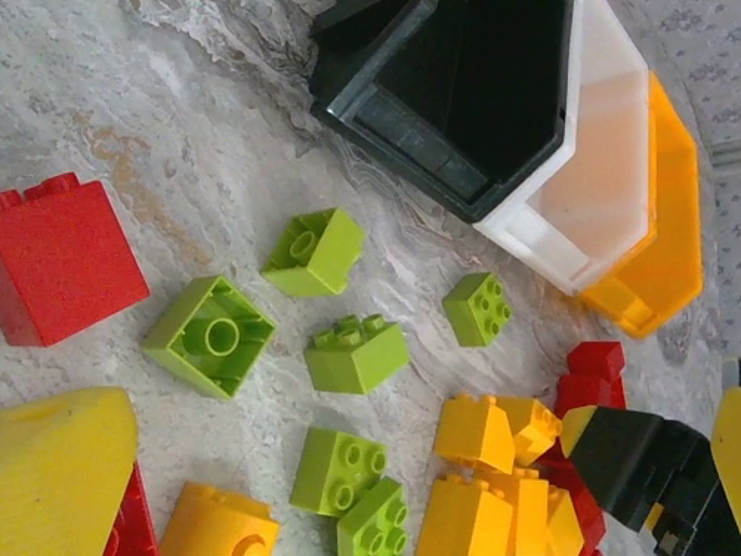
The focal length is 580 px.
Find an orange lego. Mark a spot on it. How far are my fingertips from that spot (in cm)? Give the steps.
Where the fingertips would meet: at (423, 420), depth ~ 9.3 cm
Orange lego: at (475, 438), depth ~ 30.0 cm
Forward = object depth - fingertip depth = 30.0 - 9.3 = 20.7 cm
Right of the fingertips ~ 3.0 cm
Down from the fingertips ~ 8.8 cm
Straight-line distance = sqrt(forward**2 + right**2 + down**2) = sqrt(20.7**2 + 3.0**2 + 8.8**2) = 22.7 cm
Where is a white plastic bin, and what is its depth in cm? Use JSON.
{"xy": [577, 215], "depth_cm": 41.6}
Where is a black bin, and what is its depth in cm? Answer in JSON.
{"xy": [442, 39], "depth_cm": 36.9}
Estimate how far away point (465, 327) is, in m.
0.334
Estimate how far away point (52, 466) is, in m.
0.074
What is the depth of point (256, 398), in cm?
23.5
